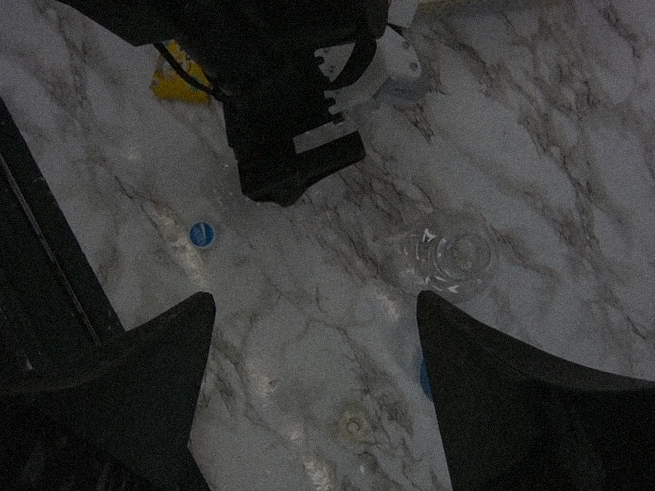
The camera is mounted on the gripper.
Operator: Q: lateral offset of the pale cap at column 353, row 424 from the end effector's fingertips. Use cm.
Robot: 3 centimetres right.
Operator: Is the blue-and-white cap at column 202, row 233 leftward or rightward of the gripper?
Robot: Left.
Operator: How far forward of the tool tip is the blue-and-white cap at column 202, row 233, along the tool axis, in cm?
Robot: 19 centimetres.
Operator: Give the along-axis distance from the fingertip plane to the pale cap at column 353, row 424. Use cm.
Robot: 5 centimetres.
